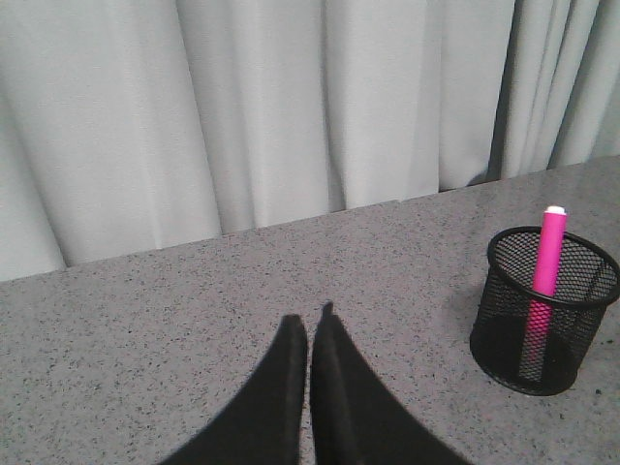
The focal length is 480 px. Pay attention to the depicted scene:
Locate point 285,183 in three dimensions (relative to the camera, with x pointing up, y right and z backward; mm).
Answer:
(33, -28, -535)

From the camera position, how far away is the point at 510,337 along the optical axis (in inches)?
13.77

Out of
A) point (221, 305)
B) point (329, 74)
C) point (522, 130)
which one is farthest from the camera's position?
point (522, 130)

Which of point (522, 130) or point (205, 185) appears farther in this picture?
point (522, 130)

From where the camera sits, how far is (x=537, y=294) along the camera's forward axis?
1.015ft

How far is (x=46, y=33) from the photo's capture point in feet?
1.320

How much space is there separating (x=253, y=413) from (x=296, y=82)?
445 mm

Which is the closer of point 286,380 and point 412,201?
point 286,380

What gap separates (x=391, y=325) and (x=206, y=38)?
31.0cm

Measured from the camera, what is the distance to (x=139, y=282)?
46.3cm

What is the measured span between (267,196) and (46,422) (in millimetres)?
291

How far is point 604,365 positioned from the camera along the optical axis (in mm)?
383

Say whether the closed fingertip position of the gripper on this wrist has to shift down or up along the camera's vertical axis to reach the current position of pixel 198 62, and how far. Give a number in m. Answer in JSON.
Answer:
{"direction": "up", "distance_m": 0.175}

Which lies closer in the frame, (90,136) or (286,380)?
(286,380)

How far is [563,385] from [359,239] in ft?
0.772

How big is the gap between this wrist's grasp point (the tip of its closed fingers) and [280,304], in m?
0.327

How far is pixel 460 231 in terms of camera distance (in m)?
0.540

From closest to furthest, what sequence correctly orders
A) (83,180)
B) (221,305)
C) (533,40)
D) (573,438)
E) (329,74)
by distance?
(573,438)
(221,305)
(83,180)
(329,74)
(533,40)

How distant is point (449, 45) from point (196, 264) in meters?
0.375

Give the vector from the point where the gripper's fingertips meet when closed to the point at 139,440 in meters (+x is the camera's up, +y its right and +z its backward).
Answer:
(-0.121, -0.116, -0.212)

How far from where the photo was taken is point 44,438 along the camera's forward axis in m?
0.328

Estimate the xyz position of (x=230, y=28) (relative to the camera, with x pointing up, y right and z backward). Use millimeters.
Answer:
(171, -75, -445)

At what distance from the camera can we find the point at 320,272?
0.477m

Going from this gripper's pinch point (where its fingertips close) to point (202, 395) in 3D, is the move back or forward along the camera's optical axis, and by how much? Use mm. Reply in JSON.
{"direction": "forward", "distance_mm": 241}

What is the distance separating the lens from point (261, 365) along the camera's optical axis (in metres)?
0.087

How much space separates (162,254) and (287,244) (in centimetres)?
13.1

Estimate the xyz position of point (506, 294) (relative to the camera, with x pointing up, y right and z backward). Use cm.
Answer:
(-5.6, 13.7, -33.6)
